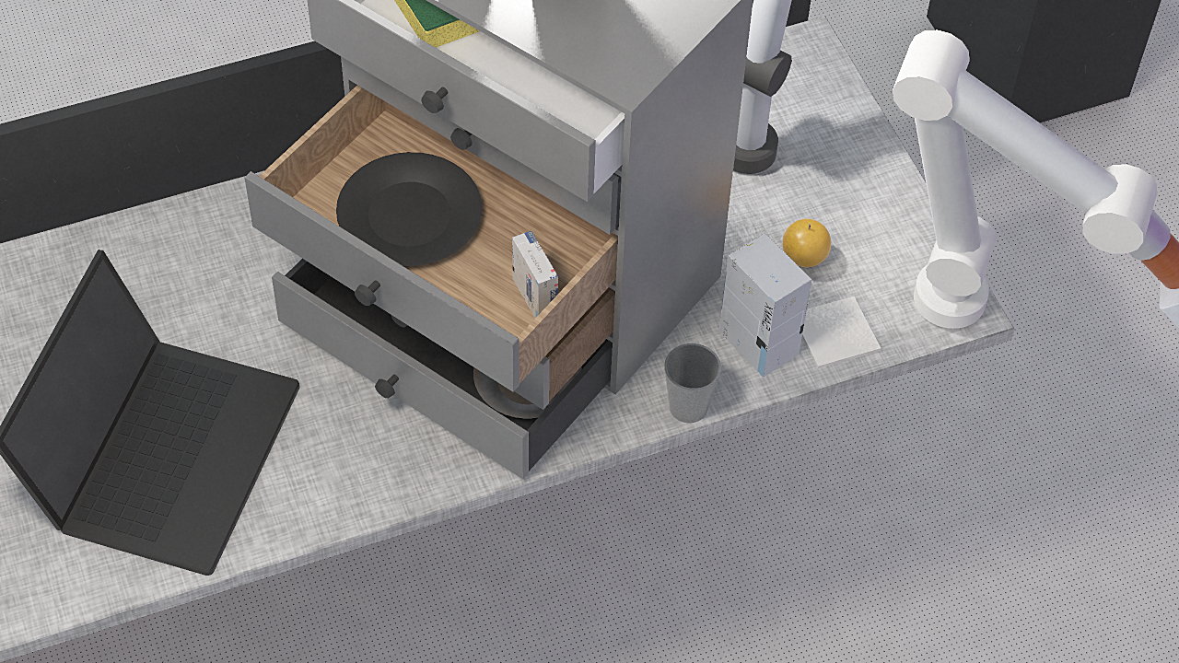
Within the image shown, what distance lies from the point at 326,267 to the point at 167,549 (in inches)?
15.90

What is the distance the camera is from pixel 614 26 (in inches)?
99.71

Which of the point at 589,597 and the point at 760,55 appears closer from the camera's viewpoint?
the point at 760,55

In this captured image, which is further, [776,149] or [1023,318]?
[1023,318]

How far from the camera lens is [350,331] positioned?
284.4cm

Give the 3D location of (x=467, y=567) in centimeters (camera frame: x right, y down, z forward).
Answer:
(-20.8, 40.3, 379.5)

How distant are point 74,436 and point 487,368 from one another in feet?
1.795

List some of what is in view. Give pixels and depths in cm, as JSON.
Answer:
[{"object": "plate", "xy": [411, 207], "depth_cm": 278.8}, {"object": "laptop", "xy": [140, 431], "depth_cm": 285.2}]

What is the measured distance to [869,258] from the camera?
10.029 ft

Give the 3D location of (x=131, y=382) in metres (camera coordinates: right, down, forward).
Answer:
(-0.594, 0.066, 2.882)

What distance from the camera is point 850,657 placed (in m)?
3.712

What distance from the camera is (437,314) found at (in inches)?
103.25

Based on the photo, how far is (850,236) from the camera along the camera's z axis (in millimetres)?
3078

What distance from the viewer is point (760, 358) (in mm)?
2916

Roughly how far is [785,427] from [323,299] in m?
1.238

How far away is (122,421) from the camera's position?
2862 millimetres

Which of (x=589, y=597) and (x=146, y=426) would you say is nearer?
(x=146, y=426)

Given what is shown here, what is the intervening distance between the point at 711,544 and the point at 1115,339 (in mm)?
882
